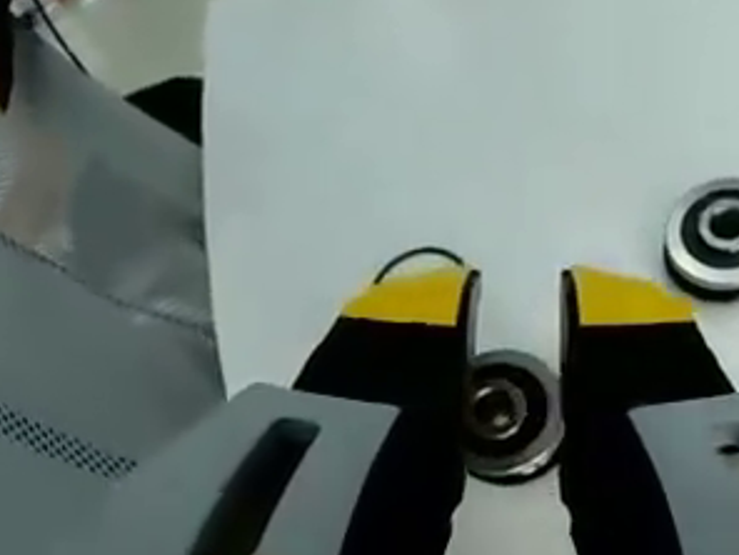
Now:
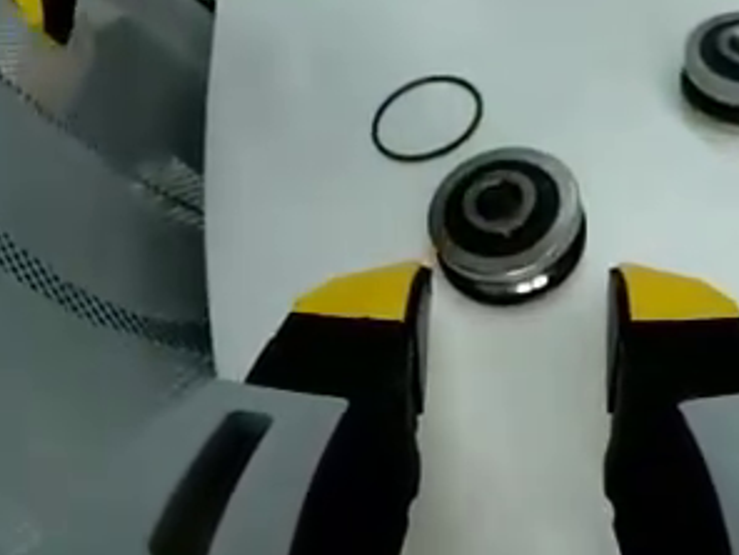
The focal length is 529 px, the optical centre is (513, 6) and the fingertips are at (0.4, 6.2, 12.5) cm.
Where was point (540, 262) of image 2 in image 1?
[535, 460]
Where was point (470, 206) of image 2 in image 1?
[470, 413]
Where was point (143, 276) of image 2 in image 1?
[161, 416]
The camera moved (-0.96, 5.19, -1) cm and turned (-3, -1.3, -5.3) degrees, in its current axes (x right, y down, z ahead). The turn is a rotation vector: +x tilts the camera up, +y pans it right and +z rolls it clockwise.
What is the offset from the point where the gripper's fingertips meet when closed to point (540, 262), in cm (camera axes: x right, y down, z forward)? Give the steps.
In image 1: (535, 460)
Lens distortion: too large to triangulate
Depth by eye ≈ 11.8 cm
Right of the camera ≈ 0.6 cm
Down from the camera ≈ 6.2 cm
From the fingertips = (right, down, depth) − fingertips = (0.6, 6.2, 11.8) − (0.4, 6.2, 12.5) = (0.2, 0.0, -0.7) cm
Between the fingers? yes
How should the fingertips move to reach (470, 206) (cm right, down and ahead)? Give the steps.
In image 1: (470, 413)
Lens distortion: too large to triangulate
Depth by eye ≈ 13.2 cm
Right of the camera ≈ -1.1 cm
Down from the camera ≈ 5.3 cm
From the fingertips = (right, down, depth) − fingertips = (-1.1, 5.3, 13.2) − (0.4, 6.2, 12.5) = (-1.5, -0.9, 0.7) cm
Between the fingers? maybe
